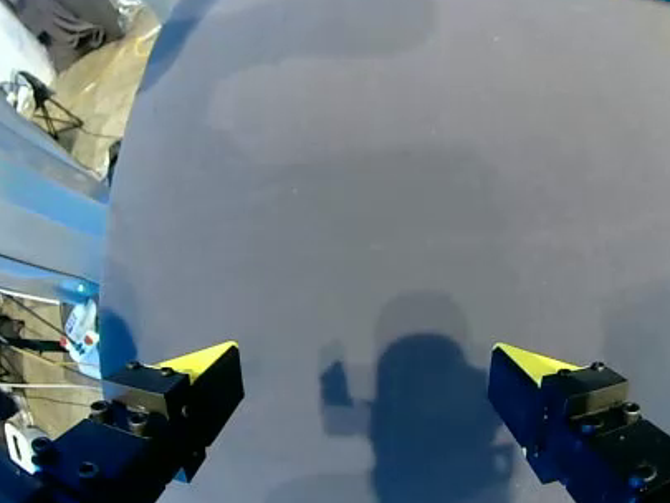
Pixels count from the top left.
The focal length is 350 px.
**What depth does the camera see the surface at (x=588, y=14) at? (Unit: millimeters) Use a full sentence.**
Measured from the camera, the surface at (x=588, y=14) is 263 mm away.

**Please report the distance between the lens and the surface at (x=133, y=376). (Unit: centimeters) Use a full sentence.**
The estimated depth of the surface at (x=133, y=376) from the camera is 7.5 cm.

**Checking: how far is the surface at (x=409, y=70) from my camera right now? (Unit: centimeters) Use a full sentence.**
The distance between the lens and the surface at (x=409, y=70) is 30.0 cm.

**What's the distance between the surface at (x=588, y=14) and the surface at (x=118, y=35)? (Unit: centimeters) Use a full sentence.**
In the real scene, the surface at (x=588, y=14) and the surface at (x=118, y=35) are separated by 277.1 cm, point to point.

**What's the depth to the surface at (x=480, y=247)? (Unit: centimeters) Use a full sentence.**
Seen from the camera, the surface at (x=480, y=247) lies at a depth of 25.3 cm.

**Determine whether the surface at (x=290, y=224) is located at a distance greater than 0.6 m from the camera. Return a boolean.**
false

